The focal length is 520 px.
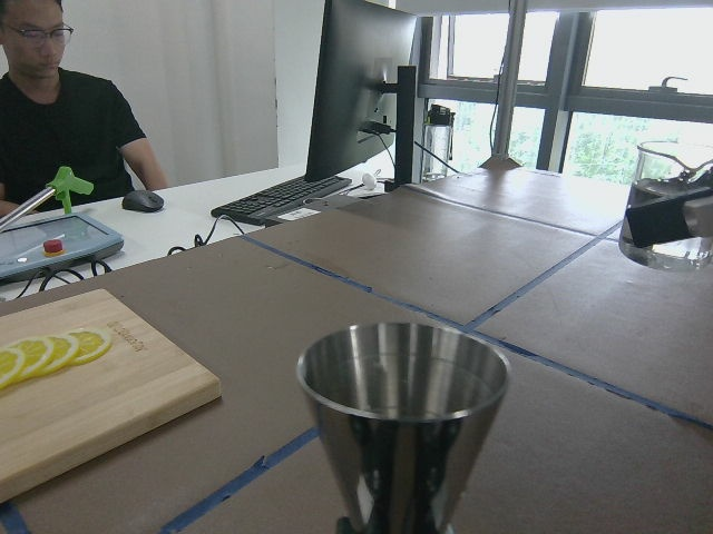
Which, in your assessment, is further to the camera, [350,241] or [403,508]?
[350,241]

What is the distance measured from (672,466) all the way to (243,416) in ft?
1.032

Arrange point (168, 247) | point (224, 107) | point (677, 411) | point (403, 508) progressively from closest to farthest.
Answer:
point (403, 508) → point (677, 411) → point (168, 247) → point (224, 107)

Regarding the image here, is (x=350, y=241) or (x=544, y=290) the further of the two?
(x=350, y=241)

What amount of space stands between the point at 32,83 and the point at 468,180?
1232mm

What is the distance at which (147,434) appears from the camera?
0.383m

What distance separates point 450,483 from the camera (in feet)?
0.490

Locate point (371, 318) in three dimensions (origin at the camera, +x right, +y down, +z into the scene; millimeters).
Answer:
(15, 52, 556)

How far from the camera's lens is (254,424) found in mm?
397

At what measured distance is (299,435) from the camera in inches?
15.25

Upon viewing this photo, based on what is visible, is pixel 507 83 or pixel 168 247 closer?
pixel 168 247

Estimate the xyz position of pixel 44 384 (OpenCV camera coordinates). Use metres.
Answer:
(-0.247, 0.090, 0.407)

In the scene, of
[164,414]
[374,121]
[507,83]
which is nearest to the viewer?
[164,414]

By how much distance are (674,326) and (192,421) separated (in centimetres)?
49.5

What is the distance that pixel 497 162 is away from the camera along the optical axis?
127.0 centimetres

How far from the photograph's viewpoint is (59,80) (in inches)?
58.66

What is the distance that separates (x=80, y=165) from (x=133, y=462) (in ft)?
4.674

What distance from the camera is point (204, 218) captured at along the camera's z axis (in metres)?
1.184

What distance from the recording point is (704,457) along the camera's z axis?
0.372 m

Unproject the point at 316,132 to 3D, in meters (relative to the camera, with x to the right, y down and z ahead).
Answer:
(-0.072, -0.244, 0.922)

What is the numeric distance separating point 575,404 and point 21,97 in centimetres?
161.8

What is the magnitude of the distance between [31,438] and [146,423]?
0.240ft

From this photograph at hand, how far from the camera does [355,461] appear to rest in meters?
0.148
